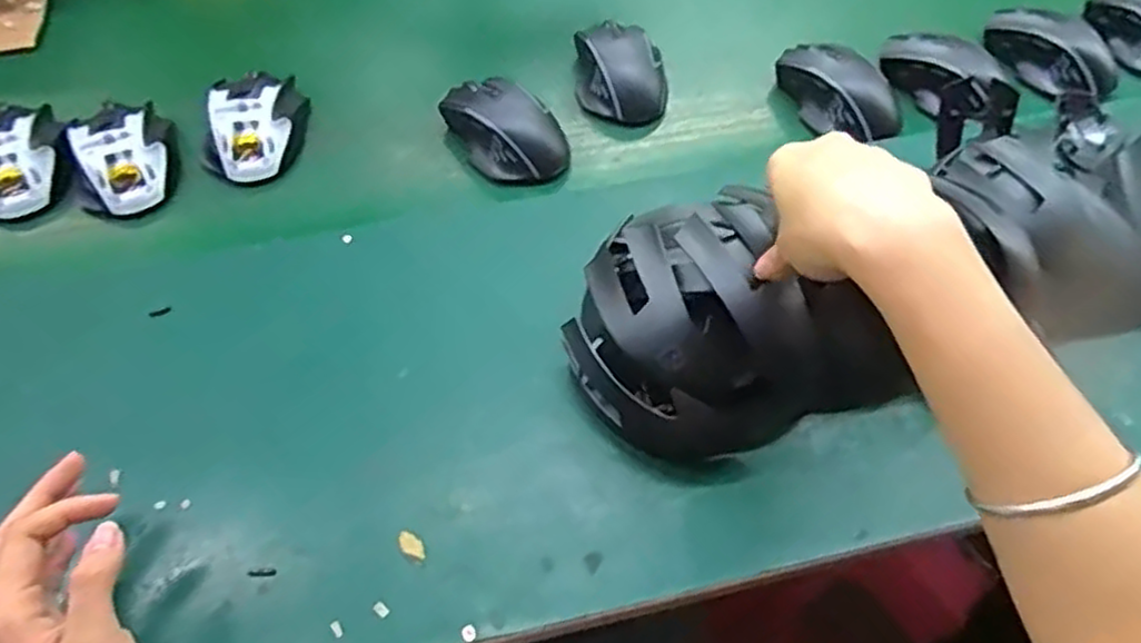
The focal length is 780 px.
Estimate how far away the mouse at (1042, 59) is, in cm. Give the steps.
Opposite edges: (1007, 9), (1103, 100)
Actual span ≈ 11.3 cm
Apparent span = √((1103 - 1007)² + (100 - 9)²) = 132 px
Depth = focal length × actual span / apparent span = 780 × 11.3 / 132 = 66.8 cm
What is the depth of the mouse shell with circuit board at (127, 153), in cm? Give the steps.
Opposite edges: (121, 103), (121, 219)
Actual span ≈ 8.8 cm
Apparent span = 219 - 103 = 116 px
Depth = focal length × actual span / apparent span = 780 × 8.8 / 116 = 59.2 cm
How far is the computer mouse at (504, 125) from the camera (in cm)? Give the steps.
Opposite edges: (476, 81), (537, 185)
Actual span ≈ 9.5 cm
Apparent span = √((537 - 476)² + (185 - 81)²) = 121 px
Depth = focal length × actual span / apparent span = 780 × 9.5 / 121 = 61.2 cm
